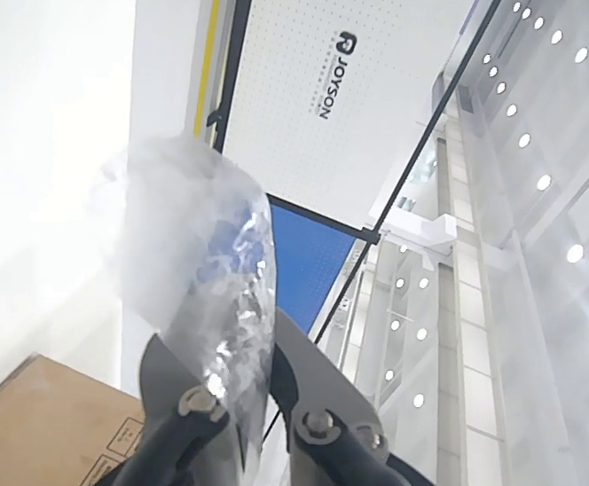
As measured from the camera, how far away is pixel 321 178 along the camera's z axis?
2555 millimetres

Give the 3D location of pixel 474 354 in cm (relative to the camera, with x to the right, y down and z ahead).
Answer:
(254.4, 156.9, 599.6)

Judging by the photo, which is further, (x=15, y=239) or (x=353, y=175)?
(x=353, y=175)

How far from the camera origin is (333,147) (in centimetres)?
244.2

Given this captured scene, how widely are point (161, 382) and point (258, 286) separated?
3.6 centimetres

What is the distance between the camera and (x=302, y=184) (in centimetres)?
259.8

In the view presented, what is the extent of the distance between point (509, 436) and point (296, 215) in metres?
4.68

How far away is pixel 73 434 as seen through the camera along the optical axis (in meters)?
0.28

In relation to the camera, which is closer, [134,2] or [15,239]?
[15,239]

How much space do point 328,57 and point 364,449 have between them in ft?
7.66

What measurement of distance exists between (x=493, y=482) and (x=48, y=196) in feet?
20.06

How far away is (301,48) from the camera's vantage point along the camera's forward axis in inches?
87.39

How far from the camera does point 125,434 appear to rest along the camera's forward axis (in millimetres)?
294

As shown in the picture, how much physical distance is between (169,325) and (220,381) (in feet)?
0.06

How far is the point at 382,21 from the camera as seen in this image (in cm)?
209.1

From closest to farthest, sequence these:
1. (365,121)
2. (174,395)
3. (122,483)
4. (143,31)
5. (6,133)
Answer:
1. (122,483)
2. (174,395)
3. (6,133)
4. (143,31)
5. (365,121)

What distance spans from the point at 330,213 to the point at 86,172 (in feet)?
7.68

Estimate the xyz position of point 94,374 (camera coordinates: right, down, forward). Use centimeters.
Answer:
(-25.0, 16.2, 49.5)

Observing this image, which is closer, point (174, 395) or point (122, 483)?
point (122, 483)

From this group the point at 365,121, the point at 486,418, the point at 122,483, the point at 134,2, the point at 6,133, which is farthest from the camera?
the point at 486,418

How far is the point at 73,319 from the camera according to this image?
405 millimetres

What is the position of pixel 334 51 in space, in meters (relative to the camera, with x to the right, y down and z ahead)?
(0.188, -0.908, 2.195)

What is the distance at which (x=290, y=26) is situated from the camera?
2.18m
